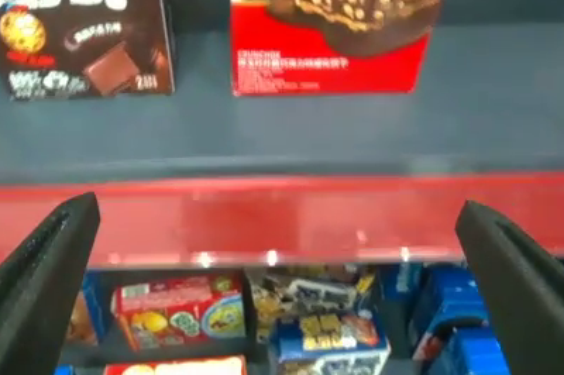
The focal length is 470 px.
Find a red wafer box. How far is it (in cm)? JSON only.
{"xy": [330, 35], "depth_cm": 22.5}
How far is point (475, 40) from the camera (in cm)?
29.1
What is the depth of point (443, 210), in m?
0.22
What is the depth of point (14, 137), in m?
0.24
